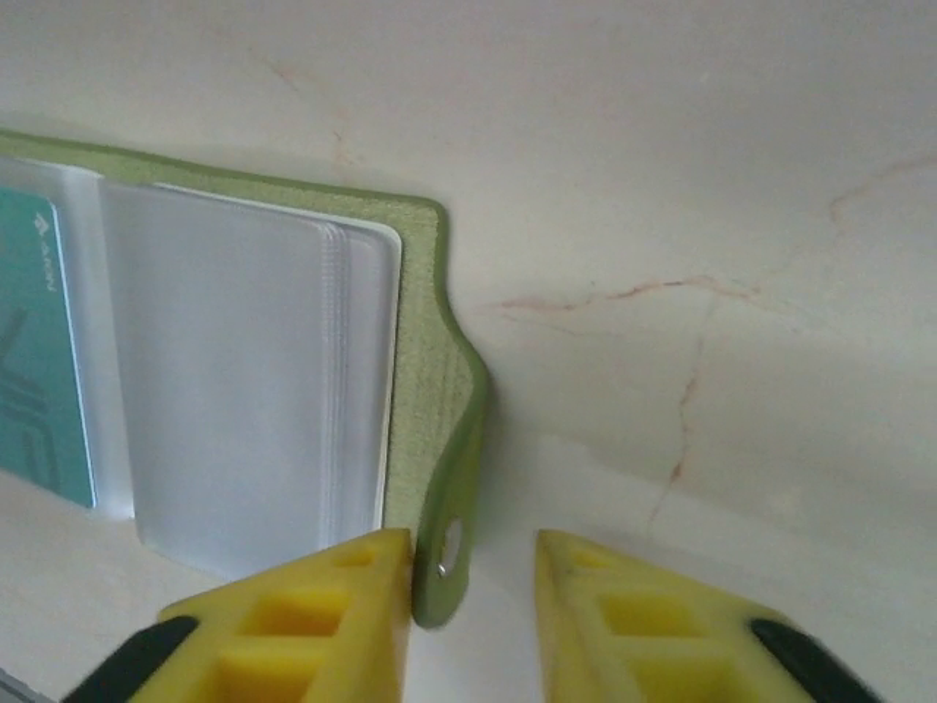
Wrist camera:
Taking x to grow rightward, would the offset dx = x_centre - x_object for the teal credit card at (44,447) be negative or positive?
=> positive
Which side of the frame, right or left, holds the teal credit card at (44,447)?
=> left
